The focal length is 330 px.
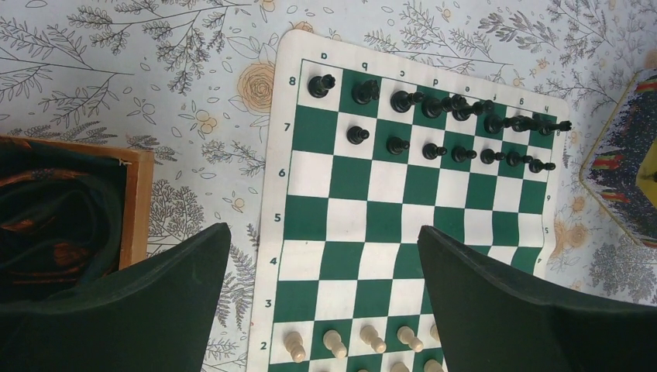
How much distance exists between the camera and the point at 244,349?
278 millimetres

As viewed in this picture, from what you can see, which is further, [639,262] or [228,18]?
[639,262]

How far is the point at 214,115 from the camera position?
9.98 inches

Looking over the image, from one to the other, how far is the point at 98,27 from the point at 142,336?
0.767 feet

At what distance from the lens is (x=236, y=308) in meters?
0.27

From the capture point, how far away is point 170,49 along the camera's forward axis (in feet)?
0.79

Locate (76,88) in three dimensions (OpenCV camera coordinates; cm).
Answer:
(-17.2, -6.8, 22.3)

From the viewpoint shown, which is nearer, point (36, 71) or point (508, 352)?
point (508, 352)

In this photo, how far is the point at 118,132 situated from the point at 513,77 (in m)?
0.37

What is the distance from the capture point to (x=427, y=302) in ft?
1.09

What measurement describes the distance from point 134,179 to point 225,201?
76 millimetres

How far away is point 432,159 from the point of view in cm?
31.5

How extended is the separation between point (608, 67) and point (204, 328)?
505 mm

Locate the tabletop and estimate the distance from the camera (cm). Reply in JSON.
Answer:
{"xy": [154, 93], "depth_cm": 23.9}

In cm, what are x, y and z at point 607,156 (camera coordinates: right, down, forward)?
(31.6, -3.8, 37.6)

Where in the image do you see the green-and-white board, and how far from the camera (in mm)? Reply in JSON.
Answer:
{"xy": [349, 217], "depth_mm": 296}

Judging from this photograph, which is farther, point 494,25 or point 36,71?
point 494,25

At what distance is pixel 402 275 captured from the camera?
1.051 ft

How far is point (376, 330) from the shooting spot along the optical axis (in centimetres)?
31.7
